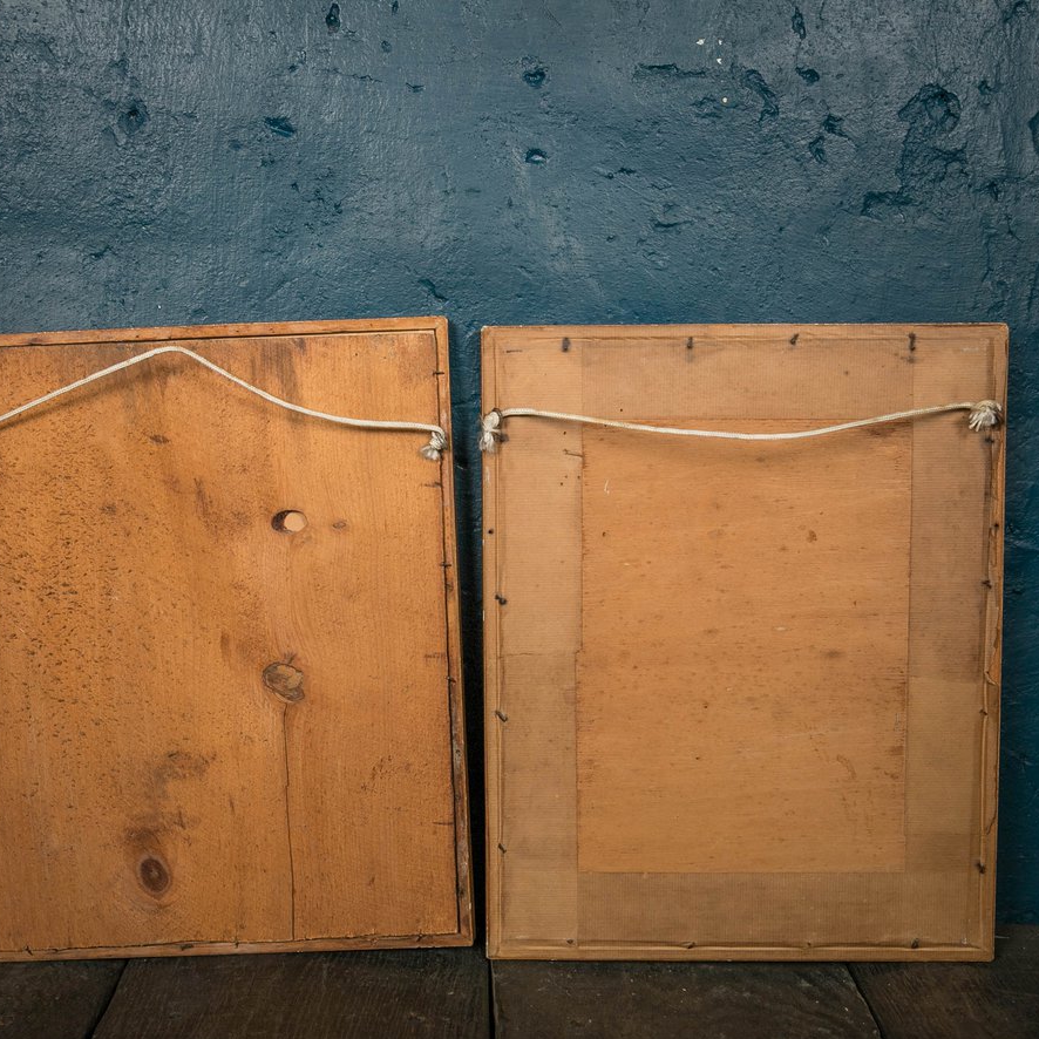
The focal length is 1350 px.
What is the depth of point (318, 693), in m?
0.944
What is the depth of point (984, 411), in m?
0.909
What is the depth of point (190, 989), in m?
0.936
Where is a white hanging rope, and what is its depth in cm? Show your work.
Position in the image: (975, 423)
Endpoints: (482, 427), (999, 416)
Apparent size = √((999 − 482)² + (427 − 416)²) = 517 px
True size ≈ 35.0 cm
Depth = focal length × true size ÷ apparent size = 1350 × 35.0 ÷ 517 = 91.4 cm
